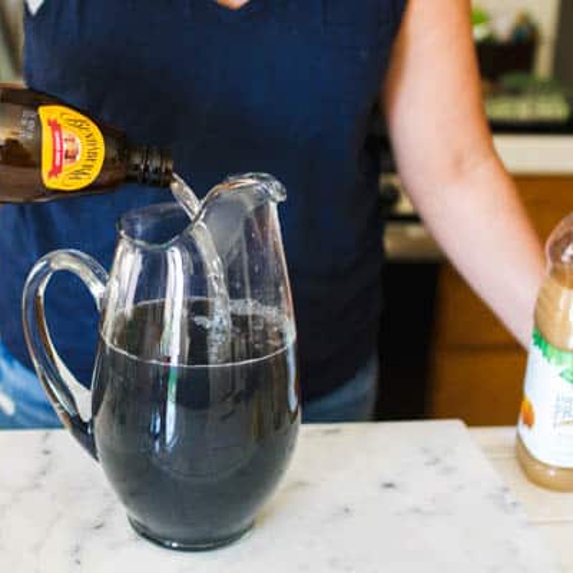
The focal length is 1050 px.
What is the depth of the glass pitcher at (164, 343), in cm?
58.9
